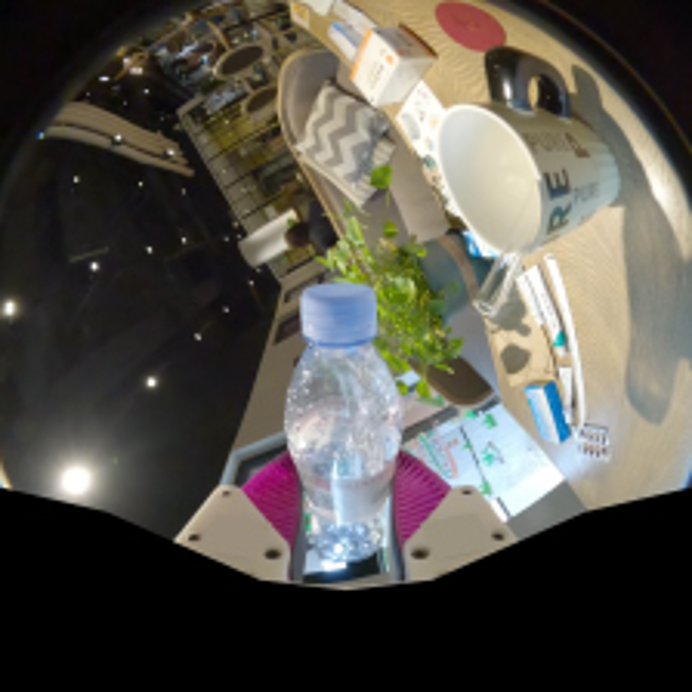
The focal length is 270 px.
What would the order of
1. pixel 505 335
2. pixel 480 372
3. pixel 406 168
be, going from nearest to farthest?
pixel 505 335, pixel 406 168, pixel 480 372

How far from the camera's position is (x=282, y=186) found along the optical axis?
508.7cm

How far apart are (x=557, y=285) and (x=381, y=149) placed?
976 mm

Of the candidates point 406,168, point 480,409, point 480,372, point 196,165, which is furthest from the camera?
point 196,165

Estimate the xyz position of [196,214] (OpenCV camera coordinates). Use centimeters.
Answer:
(-293.8, -251.6, 417.2)

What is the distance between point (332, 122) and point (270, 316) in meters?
4.414

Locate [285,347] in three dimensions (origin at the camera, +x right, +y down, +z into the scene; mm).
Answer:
(-819, 40, 3511)

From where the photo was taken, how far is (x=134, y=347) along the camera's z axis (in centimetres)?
211.5

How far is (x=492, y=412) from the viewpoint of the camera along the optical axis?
1.288 metres

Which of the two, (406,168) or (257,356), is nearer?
(406,168)

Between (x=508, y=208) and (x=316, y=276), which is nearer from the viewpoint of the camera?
(x=508, y=208)

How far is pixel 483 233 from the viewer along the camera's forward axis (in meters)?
0.142

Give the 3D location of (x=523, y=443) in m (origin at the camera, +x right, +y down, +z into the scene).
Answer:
(0.835, 0.469, 1.013)

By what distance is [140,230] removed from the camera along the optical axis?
260.3cm

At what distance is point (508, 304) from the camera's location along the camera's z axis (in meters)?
0.338

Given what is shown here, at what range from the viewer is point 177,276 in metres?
3.217

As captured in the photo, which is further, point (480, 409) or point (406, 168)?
point (480, 409)

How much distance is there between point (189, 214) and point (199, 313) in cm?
221.3

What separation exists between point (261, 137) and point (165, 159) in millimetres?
2234

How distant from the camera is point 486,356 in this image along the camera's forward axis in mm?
1024

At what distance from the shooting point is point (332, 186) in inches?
48.23

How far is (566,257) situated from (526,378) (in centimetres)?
22.0

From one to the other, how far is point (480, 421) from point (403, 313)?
122.2 centimetres
